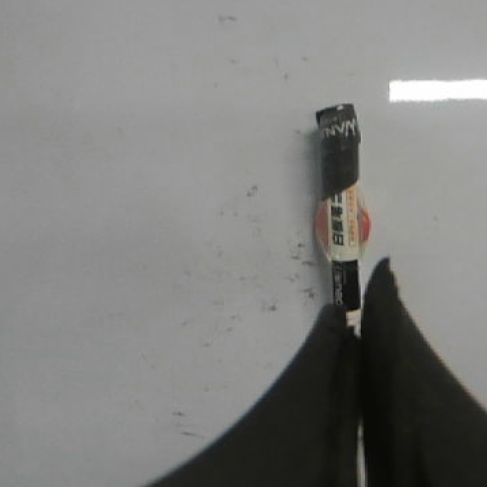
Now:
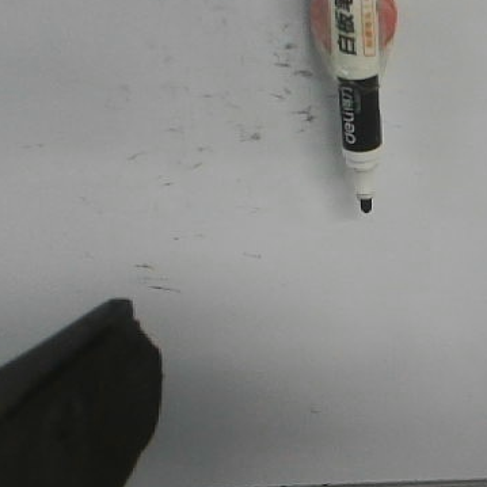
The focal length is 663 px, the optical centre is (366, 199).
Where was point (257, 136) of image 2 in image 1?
[273, 307]
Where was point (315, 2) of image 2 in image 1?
[318, 216]
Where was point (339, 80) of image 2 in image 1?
[333, 262]
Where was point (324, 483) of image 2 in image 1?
out of view
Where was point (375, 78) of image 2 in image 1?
[356, 261]
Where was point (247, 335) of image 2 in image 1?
hidden
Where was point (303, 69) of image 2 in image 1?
[308, 260]
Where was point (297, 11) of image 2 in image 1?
[306, 223]
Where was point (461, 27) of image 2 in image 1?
[412, 234]
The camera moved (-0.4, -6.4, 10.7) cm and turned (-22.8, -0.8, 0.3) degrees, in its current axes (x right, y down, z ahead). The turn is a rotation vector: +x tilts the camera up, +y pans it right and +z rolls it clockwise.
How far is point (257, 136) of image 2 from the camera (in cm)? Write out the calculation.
Match in image 1: (273, 307)
Lens distortion: small
Without the rotation = (273, 307) rotated by (22.8, 0.8, -0.3) degrees = (281, 40)
Shift in y = 40 - 136 = -96 px
Pixels from centre = 40 - 199 = -159 px
Depth = (focal length * move down - pixels from centre * move ahead) / shift = (663 * (-6.4) - (-159) * 10.7) / (-96) = (-4243.2 - (-1701.3)) / (-96) = -2541.9 / (-96) = 26.5 cm
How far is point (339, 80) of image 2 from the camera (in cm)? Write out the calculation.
Match in image 1: (333, 262)
Lens distortion: small
Without the rotation = (333, 262) rotated by (22.8, 0.8, -0.3) degrees = (341, -8)
Shift in y = -8 - 80 = -88 px
Pixels from centre = -8 - 199 = -207 px
Depth = (focal length * move down - pixels from centre * move ahead) / shift = (663 * (-6.4) - (-207) * 10.7) / (-88) = (-4243.2 - (-2214.9)) / (-88) = -2028.3 / (-88) = 23.0 cm
